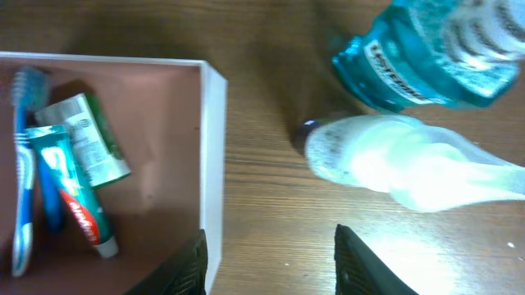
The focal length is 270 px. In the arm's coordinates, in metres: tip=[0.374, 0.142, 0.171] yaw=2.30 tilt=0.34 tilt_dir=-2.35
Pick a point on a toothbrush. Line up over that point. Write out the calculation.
Toothbrush: pixel (29, 88)
Where the gripper would land: (265, 165)
Gap right in the image ≈ -0.202 m
Gap up in the image ≈ 0.072 m
Image right, in the arm's axes = (cos(yaw), sin(yaw)) = (cos(2.30), sin(2.30)) = (-0.666, 0.746)
Image up, in the arm's axes = (-sin(yaw), cos(yaw)) = (-0.746, -0.666)
Move = gap right · image right + gap up · image up = -0.202 · (-0.666, 0.746) + 0.072 · (-0.746, -0.666) = (0.081, -0.199) m
New position = tip + move = (0.374, 0.142) + (0.081, -0.199) = (0.455, -0.057) m
Length of the move = √(0.081² + (-0.199)²) = 0.215 m
Lined up already (within 0.02 m)? 0.215 ≥ 0.02, so no
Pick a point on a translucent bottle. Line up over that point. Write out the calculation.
Translucent bottle: pixel (440, 50)
Where the gripper would land: (265, 165)
Gap right in the image ≈ 0.085 m
Gap up in the image ≈ 0.079 m
Image right, in the arm's axes = (cos(yaw), sin(yaw)) = (cos(2.30), sin(2.30)) = (-0.666, 0.746)
Image up, in the arm's axes = (-sin(yaw), cos(yaw)) = (-0.746, -0.666)
Move = gap right · image right + gap up · image up = 0.085 · (-0.666, 0.746) + 0.079 · (-0.746, -0.666) = (-0.116, 0.011) m
New position = tip + move = (0.374, 0.142) + (-0.116, 0.011) = (0.258, 0.153) m
Length of the move = √((-0.116)² + 0.011²) = 0.117 m
Lined up already (within 0.02 m)? 0.117 ≥ 0.02, so no
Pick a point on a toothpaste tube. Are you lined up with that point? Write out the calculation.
Toothpaste tube: pixel (50, 142)
Where the gripper would land: (265, 165)
Gap right in the image ≈ -0.176 m
Gap up in the image ≈ 0.027 m
Image right, in the arm's axes = (cos(yaw), sin(yaw)) = (cos(2.30), sin(2.30)) = (-0.666, 0.746)
Image up, in the arm's axes = (-sin(yaw), cos(yaw)) = (-0.746, -0.666)
Move = gap right · image right + gap up · image up = -0.176 · (-0.666, 0.746) + 0.027 · (-0.746, -0.666) = (0.097, -0.149) m
New position = tip + move = (0.374, 0.142) + (0.097, -0.149) = (0.471, -0.007) m
Length of the move = √(0.097² + (-0.149)²) = 0.178 m
Lined up (within 0.02 m)? 0.178 ≥ 0.02, so no
